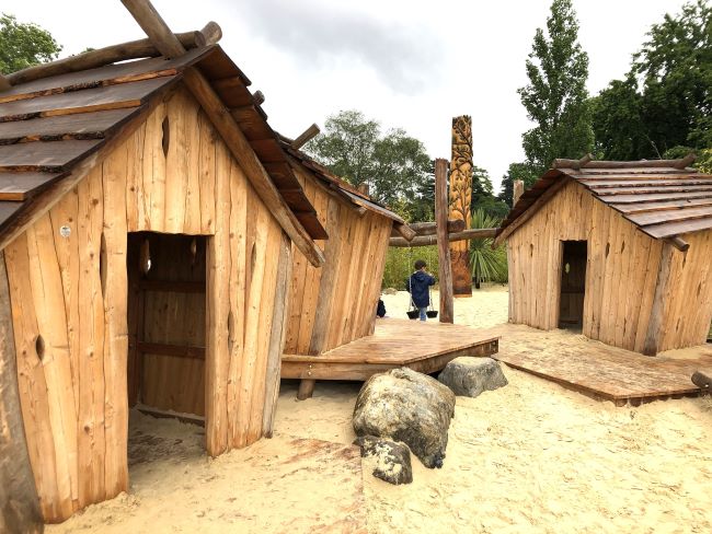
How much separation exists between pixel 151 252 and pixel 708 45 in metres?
28.4

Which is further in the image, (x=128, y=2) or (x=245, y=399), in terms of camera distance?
(x=245, y=399)

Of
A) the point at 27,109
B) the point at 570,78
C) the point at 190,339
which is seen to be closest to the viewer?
the point at 27,109

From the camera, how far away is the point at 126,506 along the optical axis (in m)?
3.12

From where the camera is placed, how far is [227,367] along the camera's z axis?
12.9 ft

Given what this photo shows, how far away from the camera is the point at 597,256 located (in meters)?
8.29

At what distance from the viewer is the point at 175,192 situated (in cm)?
338

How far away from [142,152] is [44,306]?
3.78 ft

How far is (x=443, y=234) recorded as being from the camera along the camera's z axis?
333 inches

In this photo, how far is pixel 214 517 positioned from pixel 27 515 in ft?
3.57

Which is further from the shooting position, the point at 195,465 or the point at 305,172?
the point at 305,172

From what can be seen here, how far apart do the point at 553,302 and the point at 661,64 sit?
72.3 ft

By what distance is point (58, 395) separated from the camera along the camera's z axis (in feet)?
8.91

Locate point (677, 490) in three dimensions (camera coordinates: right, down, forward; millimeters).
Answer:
(2801, 1952, 4105)

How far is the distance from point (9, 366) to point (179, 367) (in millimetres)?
2689

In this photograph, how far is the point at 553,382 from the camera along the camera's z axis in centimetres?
634

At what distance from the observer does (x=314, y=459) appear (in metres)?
4.09

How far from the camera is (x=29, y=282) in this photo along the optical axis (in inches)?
100

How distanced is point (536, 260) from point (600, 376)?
12.3ft

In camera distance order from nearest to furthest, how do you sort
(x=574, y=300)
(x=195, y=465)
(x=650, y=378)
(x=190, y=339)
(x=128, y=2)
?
(x=128, y=2) → (x=195, y=465) → (x=190, y=339) → (x=650, y=378) → (x=574, y=300)

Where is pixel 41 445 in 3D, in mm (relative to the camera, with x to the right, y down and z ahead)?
(-1762, 1002, 2637)

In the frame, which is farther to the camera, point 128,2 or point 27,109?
point 27,109

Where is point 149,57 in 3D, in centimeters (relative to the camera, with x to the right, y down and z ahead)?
(-155, -157, 354)
